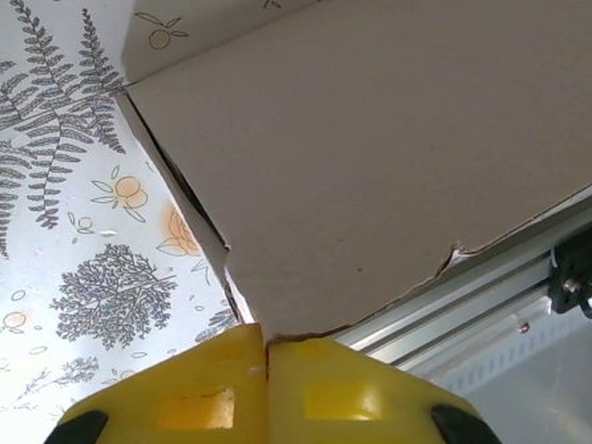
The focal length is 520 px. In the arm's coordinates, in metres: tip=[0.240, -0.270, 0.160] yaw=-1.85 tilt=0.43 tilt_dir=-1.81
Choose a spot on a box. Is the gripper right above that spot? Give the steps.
Box: at (429, 134)
Where the gripper would land: (214, 263)
Gap right in the image ≈ 0.055 m
Gap up in the image ≈ 0.023 m
Image right, in the arm's axes = (cos(yaw), sin(yaw)) = (cos(-1.85), sin(-1.85)) = (-0.276, -0.961)
Image up, in the arm's axes = (-sin(yaw), cos(yaw)) = (0.961, -0.276)
Move = gap right * image right + gap up * image up = 0.055 * (-0.276, -0.961) + 0.023 * (0.961, -0.276) = (0.007, -0.059) m
New position = tip + move = (0.240, -0.270) + (0.007, -0.059) = (0.247, -0.329) m
Distance to move = sqrt(0.007^2 + (-0.059)^2) = 0.059 m
Lined up (within 0.02 m)? 0.059 >= 0.02, so no
